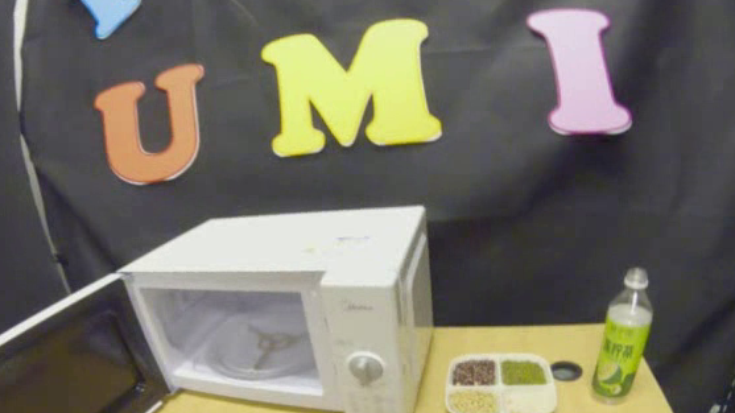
What's the z-distance of pixel (391, 96) from the camera in m?
It's 0.866 metres away.
camera to pixel (276, 0) distance pls
I need it in m.
Roughly 0.861 metres from the viewpoint.
Compute the depth of pixel (445, 372) in camera coordinates. I need it in m.
Somewhere near 0.633 metres.
Given pixel (566, 197) and pixel (111, 151), return the one farther from the camera.
It's pixel (111, 151).
camera to pixel (288, 25) distance pls
I need it in m.
It's about 0.871 metres away.
Camera distance of pixel (442, 252) in m?
It's about 0.884 metres away.
Q: distance between pixel (111, 151) and pixel (391, 96) in m?
They're about 0.738 metres apart.
